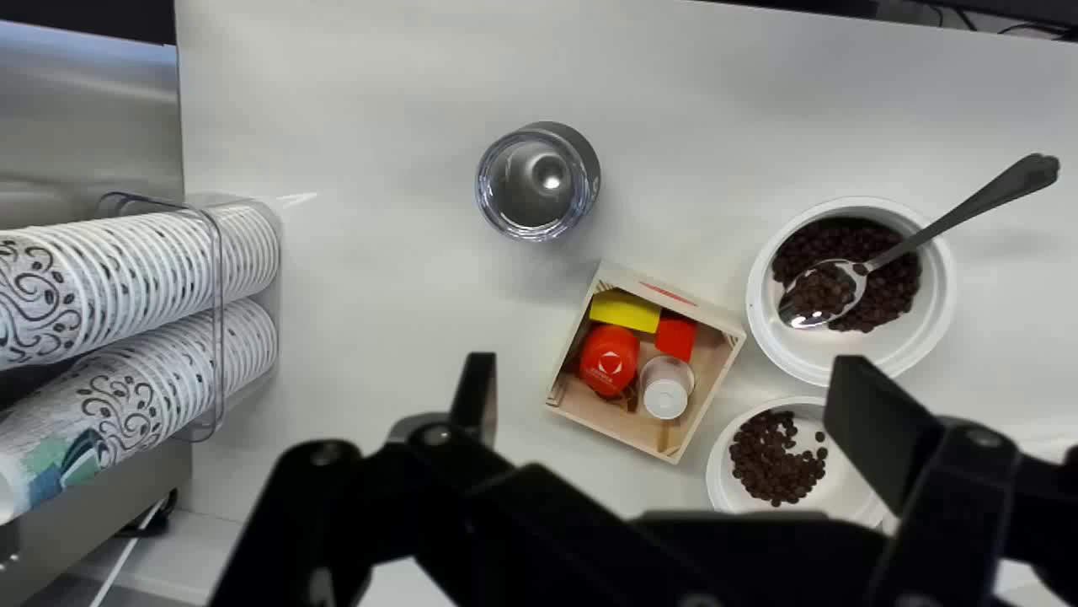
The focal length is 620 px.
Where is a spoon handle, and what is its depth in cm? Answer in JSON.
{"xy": [1031, 174], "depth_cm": 41.5}
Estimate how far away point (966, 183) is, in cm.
49.7
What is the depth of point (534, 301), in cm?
58.8
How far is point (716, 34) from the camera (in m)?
0.502
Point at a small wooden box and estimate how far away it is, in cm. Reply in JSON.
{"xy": [616, 418], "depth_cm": 56.5}
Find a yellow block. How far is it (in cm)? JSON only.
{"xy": [619, 308], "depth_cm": 54.2}
